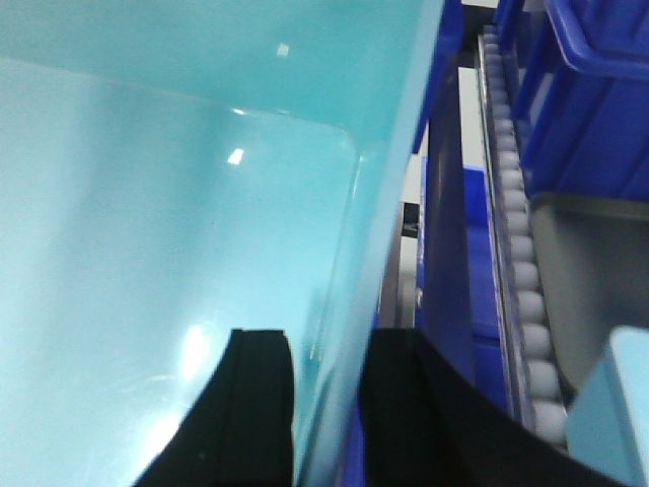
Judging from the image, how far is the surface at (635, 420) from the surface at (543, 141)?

33.1 cm

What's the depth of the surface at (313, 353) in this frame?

22.4 cm

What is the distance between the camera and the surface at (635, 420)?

24.4 cm

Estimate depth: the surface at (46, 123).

21.7 cm

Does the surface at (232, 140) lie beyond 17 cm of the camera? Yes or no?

yes

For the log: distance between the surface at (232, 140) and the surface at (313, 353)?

10.1 cm

